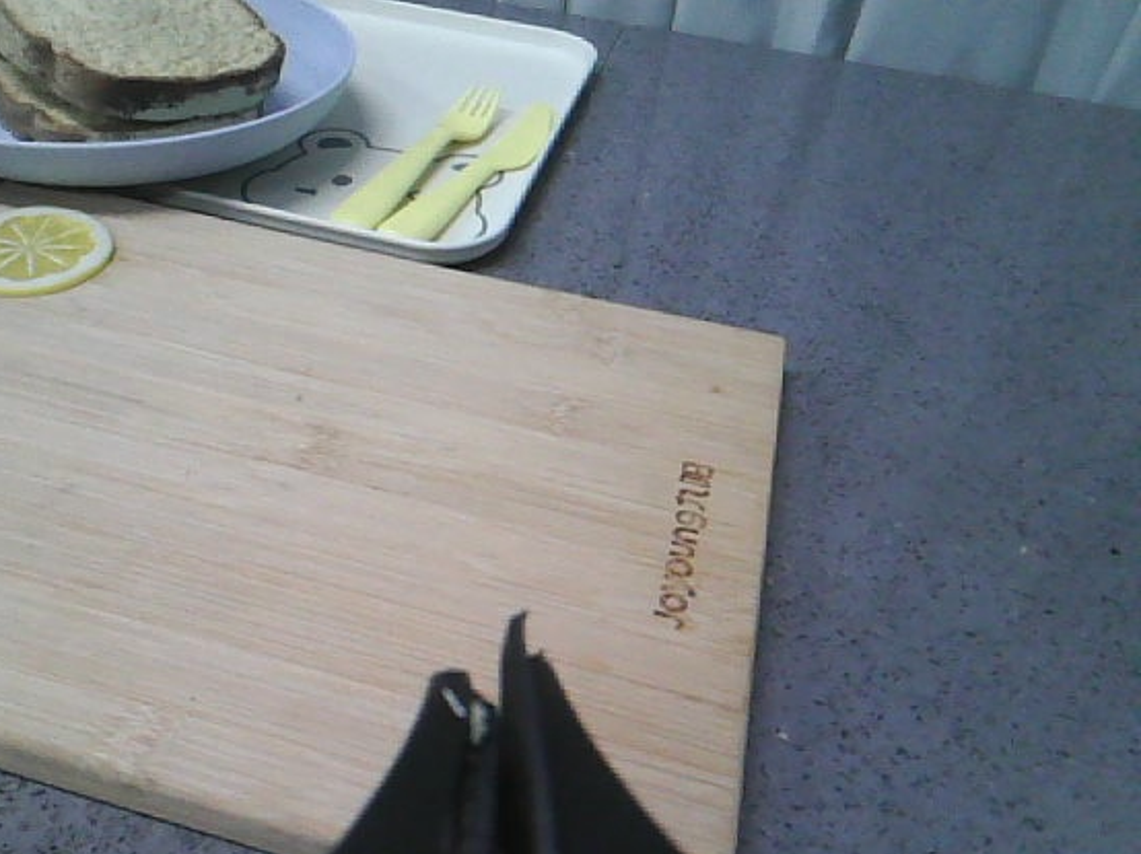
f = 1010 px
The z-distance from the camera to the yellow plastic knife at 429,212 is 0.46 meters.
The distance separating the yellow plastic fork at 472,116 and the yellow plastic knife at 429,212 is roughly 0.11 meters.
